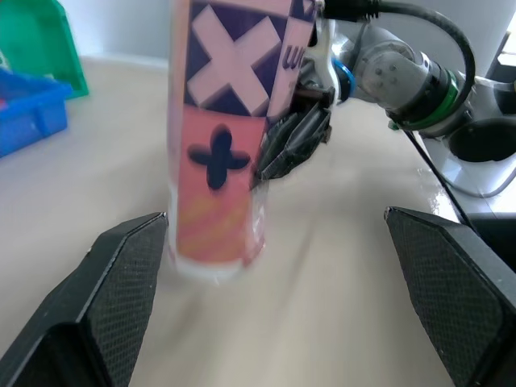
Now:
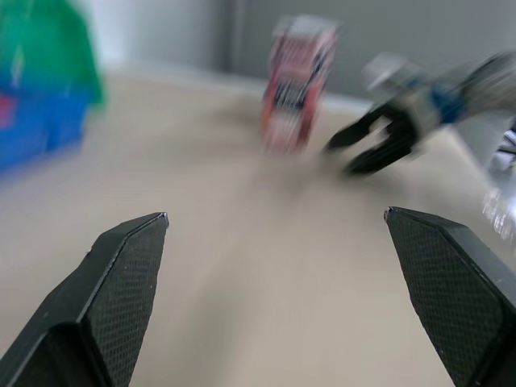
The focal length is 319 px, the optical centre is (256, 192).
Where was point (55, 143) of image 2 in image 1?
[43, 128]
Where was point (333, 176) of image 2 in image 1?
hidden
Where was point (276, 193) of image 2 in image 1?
hidden
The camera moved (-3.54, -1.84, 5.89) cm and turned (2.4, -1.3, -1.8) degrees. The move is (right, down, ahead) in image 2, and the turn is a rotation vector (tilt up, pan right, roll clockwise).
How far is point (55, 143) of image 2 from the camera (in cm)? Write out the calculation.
Same point in image 1: (43, 128)
Lens distortion: small
With the camera's turn undone = (43, 128) rotated by (-2.4, 1.3, 1.8) degrees = (57, 136)
Parallax in y = 136 - 143 = -7 px, too small to triangulate
Depth ≈ 33.0 cm
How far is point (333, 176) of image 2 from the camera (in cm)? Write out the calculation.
Same point in image 1: hidden, so can't triangulate
Depth ≈ 36.9 cm
